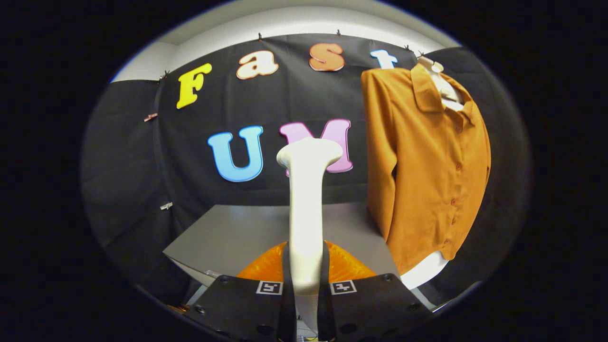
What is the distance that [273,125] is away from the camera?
0.721 m

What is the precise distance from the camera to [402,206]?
266mm

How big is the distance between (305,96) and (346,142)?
34.6cm

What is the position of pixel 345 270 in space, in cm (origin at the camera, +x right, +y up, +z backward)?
(2.5, -7.2, -8.6)

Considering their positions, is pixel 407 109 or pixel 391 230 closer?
pixel 407 109

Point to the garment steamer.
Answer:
(306,208)

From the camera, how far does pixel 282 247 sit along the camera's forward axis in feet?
0.400

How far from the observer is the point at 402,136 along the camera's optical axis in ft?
0.776

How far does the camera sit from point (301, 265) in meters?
0.098

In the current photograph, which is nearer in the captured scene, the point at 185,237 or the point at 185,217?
the point at 185,237

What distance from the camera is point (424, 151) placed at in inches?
9.40

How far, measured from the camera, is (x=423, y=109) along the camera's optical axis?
0.696 feet

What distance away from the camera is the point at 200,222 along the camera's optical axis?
38.3cm

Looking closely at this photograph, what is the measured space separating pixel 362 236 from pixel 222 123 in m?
0.827

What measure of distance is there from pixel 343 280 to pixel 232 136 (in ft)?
2.686

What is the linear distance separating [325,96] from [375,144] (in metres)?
0.601

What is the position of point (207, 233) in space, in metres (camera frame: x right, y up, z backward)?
(-0.271, -0.175, -0.332)

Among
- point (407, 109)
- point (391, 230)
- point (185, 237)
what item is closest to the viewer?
point (407, 109)
